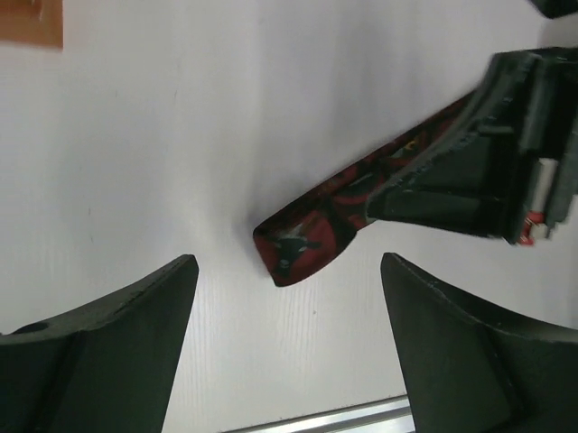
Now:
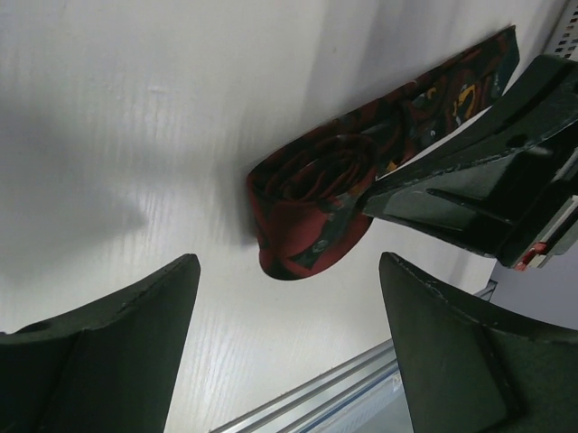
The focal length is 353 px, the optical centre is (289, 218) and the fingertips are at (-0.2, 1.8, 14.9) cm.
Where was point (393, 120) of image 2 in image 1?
[375, 171]
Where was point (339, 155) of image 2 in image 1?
[332, 202]
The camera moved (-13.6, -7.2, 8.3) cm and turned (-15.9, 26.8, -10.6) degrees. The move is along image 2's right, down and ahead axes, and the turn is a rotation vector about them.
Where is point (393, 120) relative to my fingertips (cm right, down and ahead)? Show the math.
In image 1: (375, 171)
Lens distortion: small
With the camera's turn undone = (375, 171) rotated by (15.9, -26.8, 10.6) degrees = (224, 67)
Disparity in x = 224 - 393 = -169 px
Pixels from centre = 224 - 289 = -65 px
Depth = (focal length * move right - pixels from centre * move ahead) / disparity = (353 * (-13.6) - (-65) * 8.3) / (-169) = (-4800.8 - (-539.5)) / (-169) = -4261.3 / (-169) = 25.2 cm
Right of the camera = (x - centre x) * depth / focal length = (393 - 289) * 25.2 / 353 = 7.4 cm
Down from the camera = (y - centre y) * depth / focal length = (120 - 218) * 25.2 / 353 = -7.0 cm
From the fingertips = (right, down, depth) - fingertips = (7.4, -7.0, 25.2) - (-0.2, 1.8, 14.9) = (7.6, -8.8, 10.3) cm
If I closed now, would that point be between the fingertips? no
